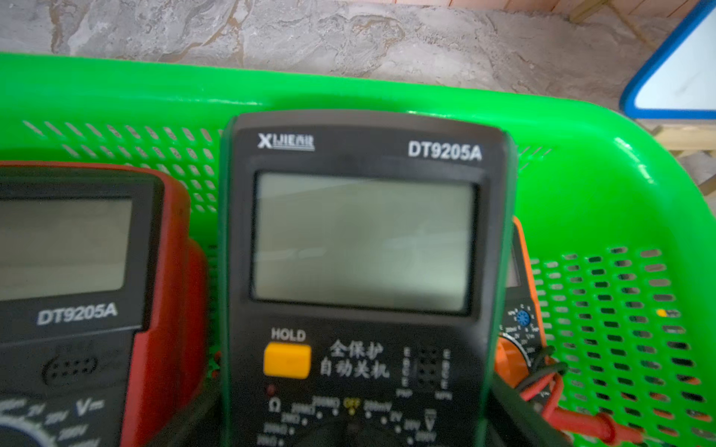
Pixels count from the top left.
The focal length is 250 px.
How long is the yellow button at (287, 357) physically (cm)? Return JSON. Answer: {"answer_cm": 1.2}
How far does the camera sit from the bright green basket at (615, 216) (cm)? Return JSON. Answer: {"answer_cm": 13.4}
